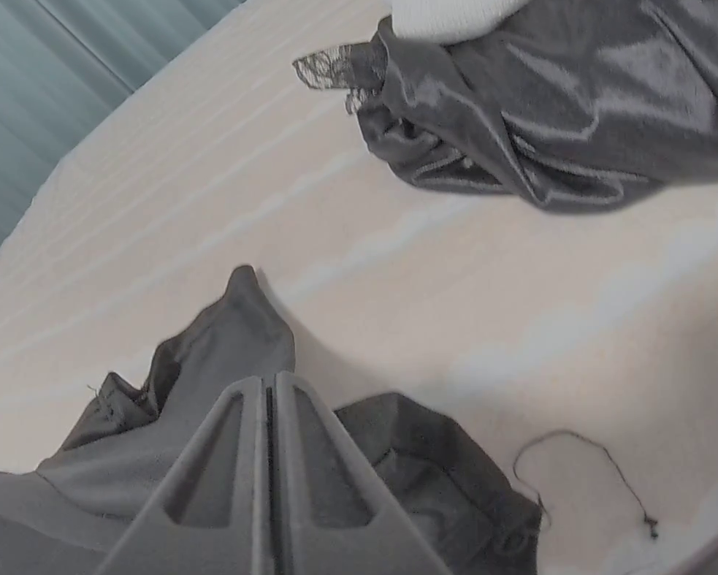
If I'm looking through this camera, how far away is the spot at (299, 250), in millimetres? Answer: Approximately 217 millimetres
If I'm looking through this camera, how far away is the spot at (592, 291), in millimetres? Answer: Approximately 134 millimetres
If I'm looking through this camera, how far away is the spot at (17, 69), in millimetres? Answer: Approximately 973 millimetres
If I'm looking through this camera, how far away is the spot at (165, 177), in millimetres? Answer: Approximately 394 millimetres
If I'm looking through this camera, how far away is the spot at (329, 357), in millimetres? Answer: Approximately 174 millimetres
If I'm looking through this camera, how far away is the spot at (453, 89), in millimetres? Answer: Approximately 152 millimetres
